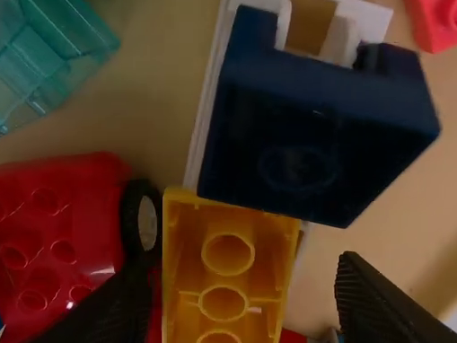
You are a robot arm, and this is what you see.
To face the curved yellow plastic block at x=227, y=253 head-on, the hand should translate 5 mm to the left and 10 mm up.
